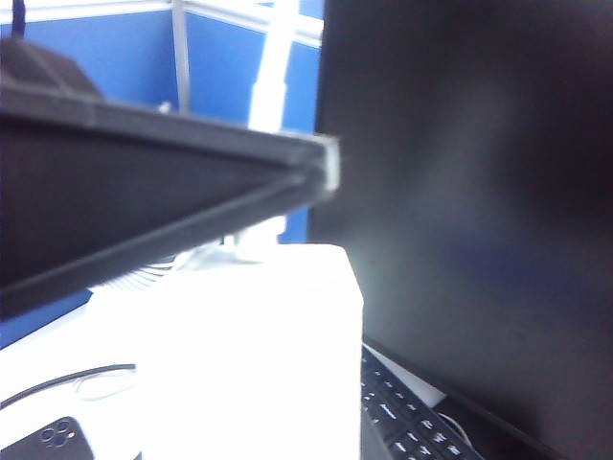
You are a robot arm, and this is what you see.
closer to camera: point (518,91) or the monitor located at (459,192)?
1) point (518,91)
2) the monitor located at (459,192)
1
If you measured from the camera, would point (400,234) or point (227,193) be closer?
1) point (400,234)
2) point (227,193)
2
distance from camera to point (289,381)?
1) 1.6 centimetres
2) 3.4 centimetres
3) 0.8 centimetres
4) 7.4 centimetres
4
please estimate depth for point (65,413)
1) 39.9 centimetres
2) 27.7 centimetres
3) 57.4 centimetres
3
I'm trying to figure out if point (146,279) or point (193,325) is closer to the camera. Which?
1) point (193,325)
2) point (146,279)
1
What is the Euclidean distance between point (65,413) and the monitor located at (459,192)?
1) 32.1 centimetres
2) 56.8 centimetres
2
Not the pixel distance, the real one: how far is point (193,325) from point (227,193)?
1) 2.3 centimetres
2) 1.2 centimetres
1
